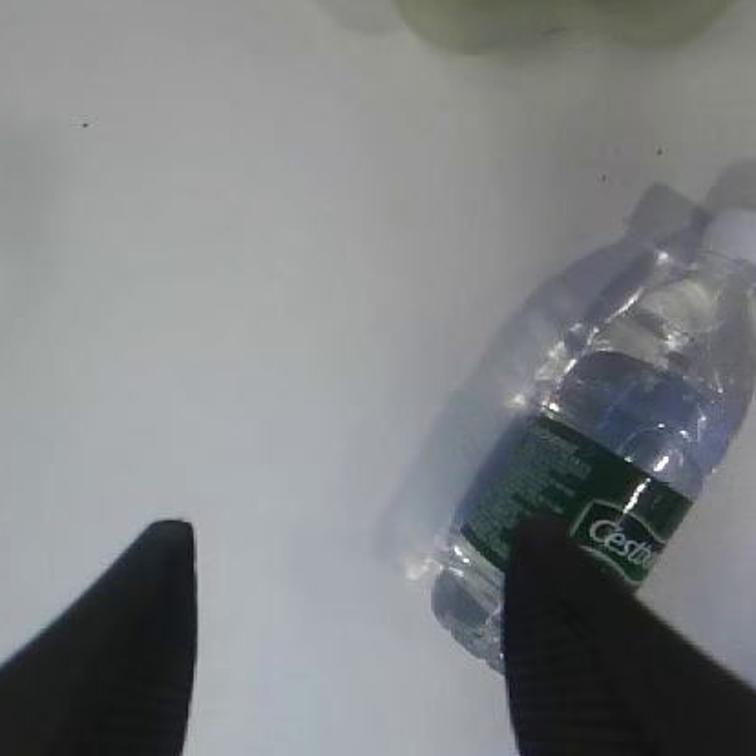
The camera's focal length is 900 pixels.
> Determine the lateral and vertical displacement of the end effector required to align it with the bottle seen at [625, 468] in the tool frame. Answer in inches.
right 3.6 inches / down 2.7 inches
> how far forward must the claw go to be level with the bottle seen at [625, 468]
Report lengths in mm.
158 millimetres
